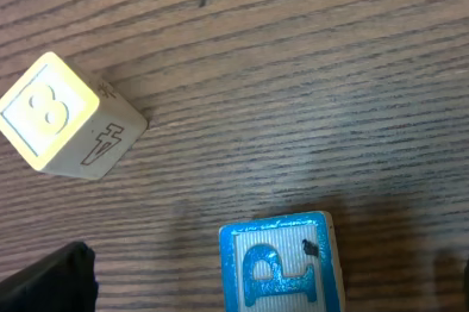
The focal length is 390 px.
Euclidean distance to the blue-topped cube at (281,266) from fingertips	0.5cm.
